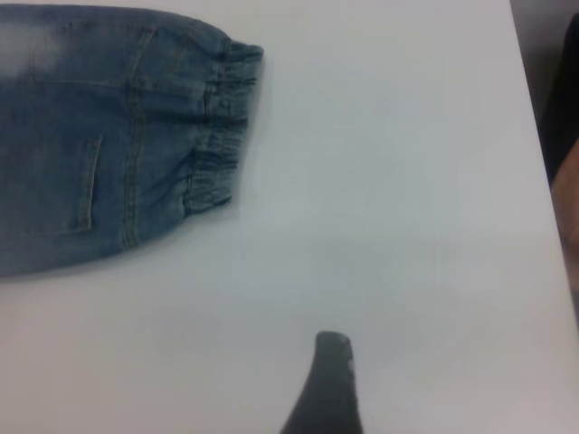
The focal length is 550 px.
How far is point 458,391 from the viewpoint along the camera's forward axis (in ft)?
1.277

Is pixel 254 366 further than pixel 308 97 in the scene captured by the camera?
No

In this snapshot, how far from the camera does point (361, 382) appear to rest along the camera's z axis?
0.397 m

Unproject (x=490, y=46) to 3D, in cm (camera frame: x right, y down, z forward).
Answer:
(21.2, -18.1, 57.2)

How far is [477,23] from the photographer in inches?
23.32

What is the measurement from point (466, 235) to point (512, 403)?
0.444 ft

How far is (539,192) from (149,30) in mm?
424

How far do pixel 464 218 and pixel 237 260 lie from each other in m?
0.193

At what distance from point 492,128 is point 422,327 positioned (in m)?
0.212

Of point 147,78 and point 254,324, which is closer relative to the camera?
point 254,324

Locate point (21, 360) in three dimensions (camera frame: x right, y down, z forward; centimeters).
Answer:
(-20.0, 10.5, 42.2)

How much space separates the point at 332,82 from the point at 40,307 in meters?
0.342

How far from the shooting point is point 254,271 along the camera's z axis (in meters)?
0.451

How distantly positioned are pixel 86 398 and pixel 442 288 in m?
0.279

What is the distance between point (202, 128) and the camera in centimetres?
52.2

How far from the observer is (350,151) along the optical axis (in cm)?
51.1

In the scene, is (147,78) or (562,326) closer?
(562,326)

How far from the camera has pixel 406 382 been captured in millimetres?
395

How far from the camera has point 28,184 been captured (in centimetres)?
51.0

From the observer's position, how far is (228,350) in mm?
417

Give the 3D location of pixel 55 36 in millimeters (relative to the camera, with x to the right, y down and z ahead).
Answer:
(-250, -202, 605)
